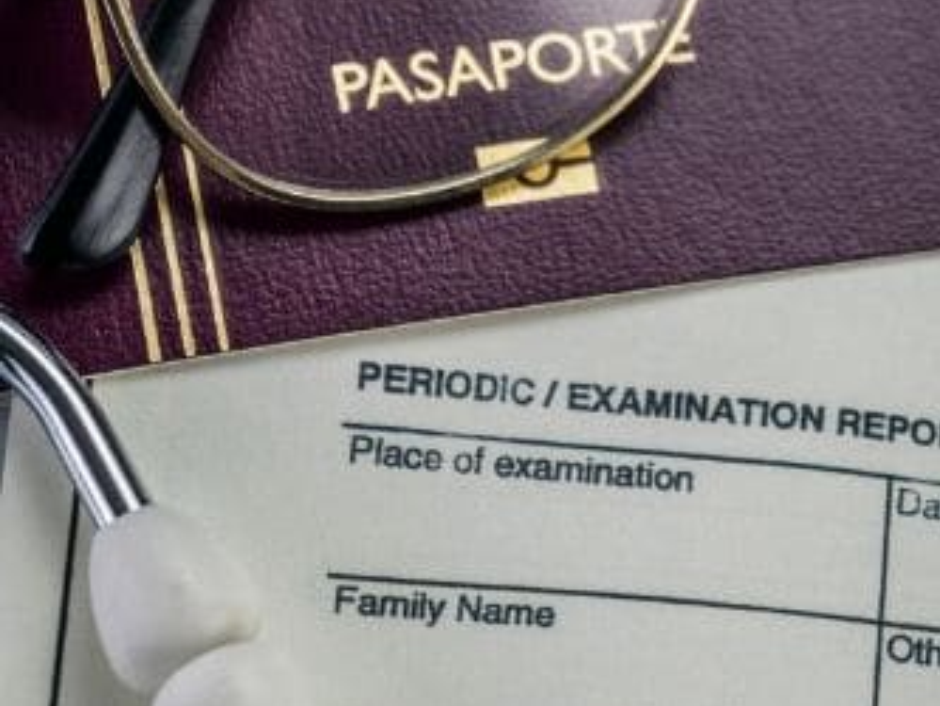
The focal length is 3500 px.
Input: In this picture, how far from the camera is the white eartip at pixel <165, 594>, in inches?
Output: 10.9
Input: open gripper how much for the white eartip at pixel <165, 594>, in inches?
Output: 0.5
